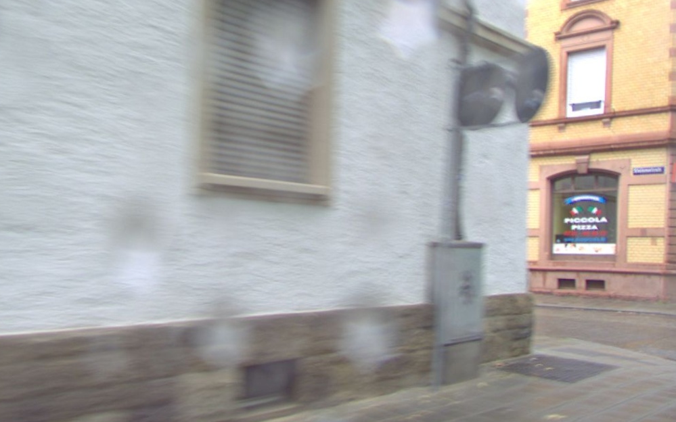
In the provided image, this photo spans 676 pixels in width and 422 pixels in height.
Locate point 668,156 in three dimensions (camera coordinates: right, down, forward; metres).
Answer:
(8.63, -1.34, 20.10)

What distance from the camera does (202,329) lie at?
4.41 metres

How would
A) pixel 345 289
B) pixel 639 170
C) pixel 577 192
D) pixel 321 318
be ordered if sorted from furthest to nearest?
pixel 577 192 → pixel 639 170 → pixel 345 289 → pixel 321 318

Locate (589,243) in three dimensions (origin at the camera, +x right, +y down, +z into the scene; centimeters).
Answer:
(713, 95, 2126)

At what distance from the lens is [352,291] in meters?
5.89

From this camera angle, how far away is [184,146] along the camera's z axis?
451 cm

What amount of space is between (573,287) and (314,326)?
1736 centimetres

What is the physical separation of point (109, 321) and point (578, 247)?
761 inches

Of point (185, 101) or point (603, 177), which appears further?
point (603, 177)

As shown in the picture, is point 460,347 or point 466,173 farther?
point 466,173

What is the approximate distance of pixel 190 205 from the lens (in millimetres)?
4526

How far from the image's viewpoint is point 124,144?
413 centimetres

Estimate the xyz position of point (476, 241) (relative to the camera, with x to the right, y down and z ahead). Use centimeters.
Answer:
(138, 32, 732)

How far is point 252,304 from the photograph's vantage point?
16.3 feet

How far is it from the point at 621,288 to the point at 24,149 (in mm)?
19482

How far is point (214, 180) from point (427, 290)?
2895mm

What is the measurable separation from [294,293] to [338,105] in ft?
5.23

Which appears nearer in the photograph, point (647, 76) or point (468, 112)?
point (468, 112)

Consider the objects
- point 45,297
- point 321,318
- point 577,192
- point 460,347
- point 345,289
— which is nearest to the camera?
point 45,297

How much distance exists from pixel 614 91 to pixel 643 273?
16.3ft

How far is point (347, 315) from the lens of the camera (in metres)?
5.66

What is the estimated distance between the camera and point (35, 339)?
3.58 m

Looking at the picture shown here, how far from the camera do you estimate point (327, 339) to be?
18.0 ft
